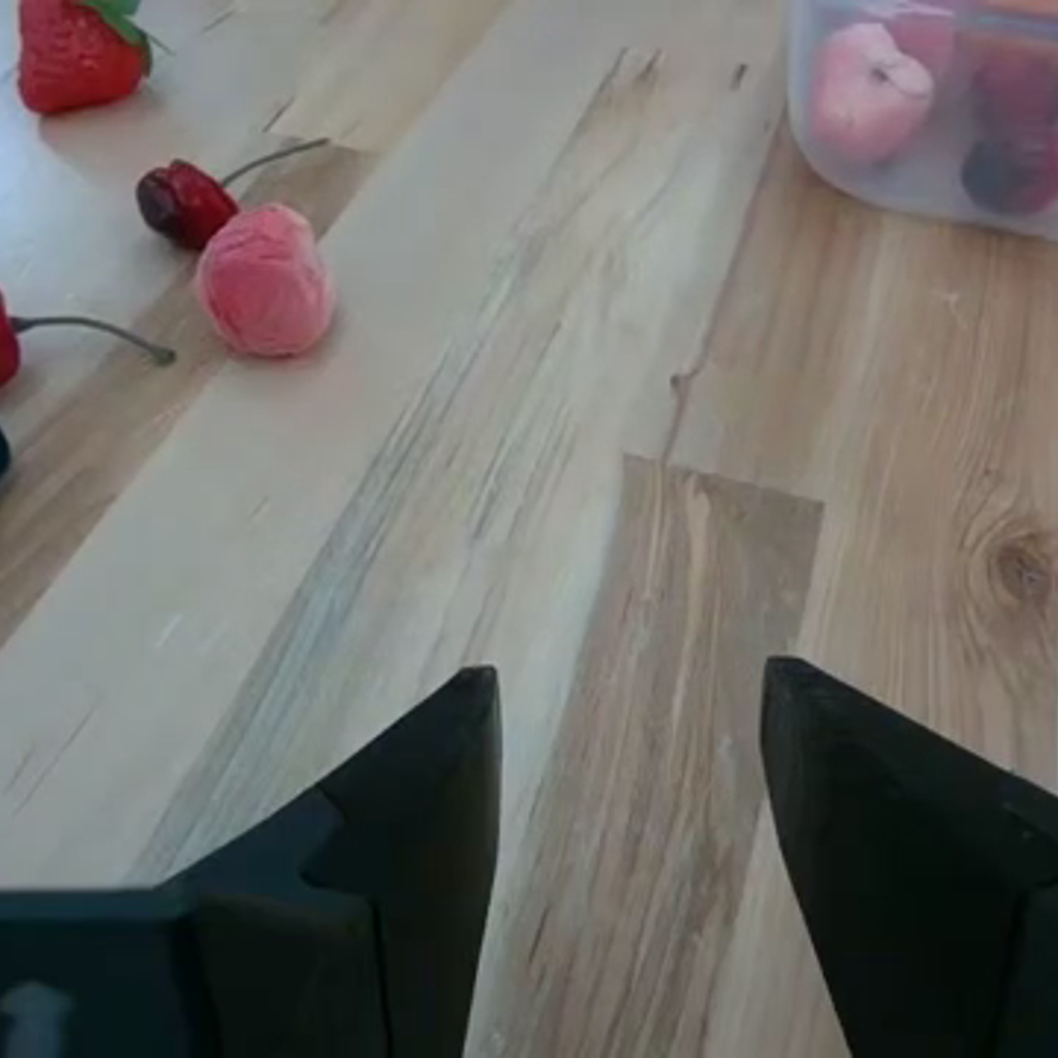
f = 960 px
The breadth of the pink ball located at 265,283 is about 0.026 m.
